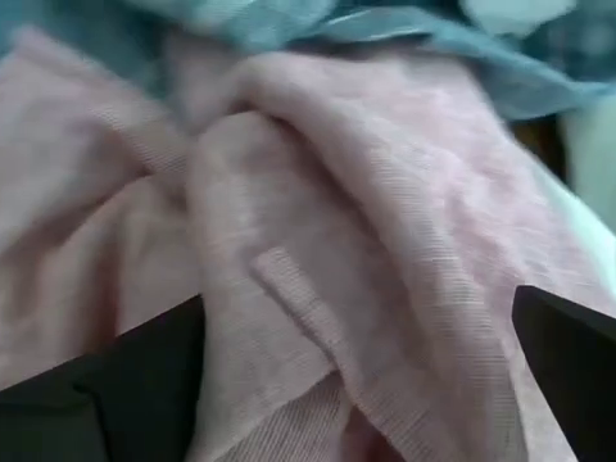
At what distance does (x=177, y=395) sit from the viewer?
83 mm

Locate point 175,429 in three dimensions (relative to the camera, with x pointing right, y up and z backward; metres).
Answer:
(-0.025, -0.038, -0.082)

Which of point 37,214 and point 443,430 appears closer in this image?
point 443,430

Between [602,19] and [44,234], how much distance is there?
0.233m

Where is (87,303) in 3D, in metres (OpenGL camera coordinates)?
(-0.070, -0.023, -0.139)

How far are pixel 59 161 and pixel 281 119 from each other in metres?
0.082

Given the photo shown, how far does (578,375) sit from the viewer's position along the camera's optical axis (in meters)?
0.079

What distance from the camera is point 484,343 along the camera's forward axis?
94 mm

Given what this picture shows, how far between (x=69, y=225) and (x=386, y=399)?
0.122m

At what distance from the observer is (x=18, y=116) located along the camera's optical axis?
0.157 metres

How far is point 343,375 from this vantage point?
0.324ft

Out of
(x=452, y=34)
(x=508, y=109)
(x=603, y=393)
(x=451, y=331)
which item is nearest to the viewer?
(x=603, y=393)

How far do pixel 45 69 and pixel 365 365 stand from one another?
0.512 feet

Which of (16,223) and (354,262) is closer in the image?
(354,262)

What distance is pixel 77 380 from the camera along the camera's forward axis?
63 millimetres

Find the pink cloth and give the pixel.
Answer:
(343, 193)

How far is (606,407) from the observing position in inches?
2.84

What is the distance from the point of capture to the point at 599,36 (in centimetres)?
16.6
